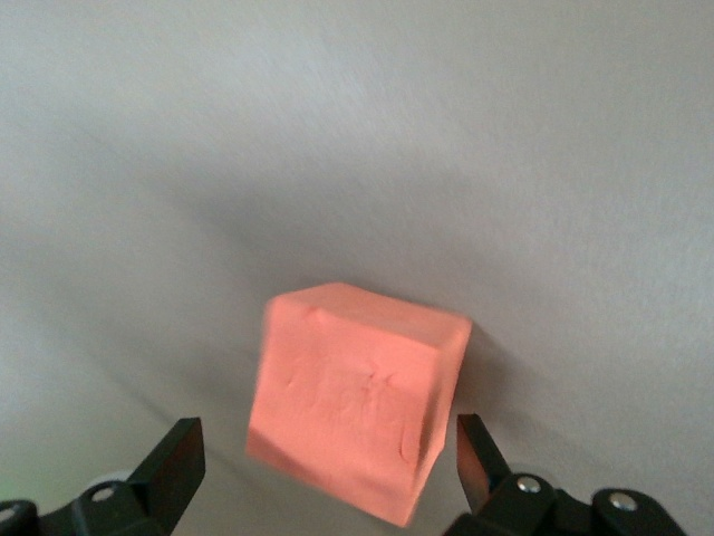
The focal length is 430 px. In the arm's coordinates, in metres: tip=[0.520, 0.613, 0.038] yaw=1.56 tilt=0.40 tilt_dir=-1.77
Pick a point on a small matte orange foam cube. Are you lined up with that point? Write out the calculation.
Small matte orange foam cube: at (360, 365)
Spot straight below the gripper: (331, 427)
Gap right in the picture ≈ 0.019 m
Gap up in the picture ≈ 0.029 m
Picture right, in the arm's axes = (cos(yaw), sin(yaw)) = (cos(1.56), sin(1.56)) = (0.011, 1.000)
Picture up, in the arm's axes = (-sin(yaw), cos(yaw)) = (-1.000, 0.011)
Move = gap right × picture right + gap up × picture up = 0.019 × (0.011, 1.000) + 0.029 × (-1.000, 0.011) = (-0.029, 0.019) m
Goal = tip + move = (0.520, 0.613) + (-0.029, 0.019) = (0.491, 0.632) m
Length of the move = √((-0.029)² + 0.019²) = 0.035 m
Lined up (within 0.02 m)? 0.035 ≥ 0.02, so no
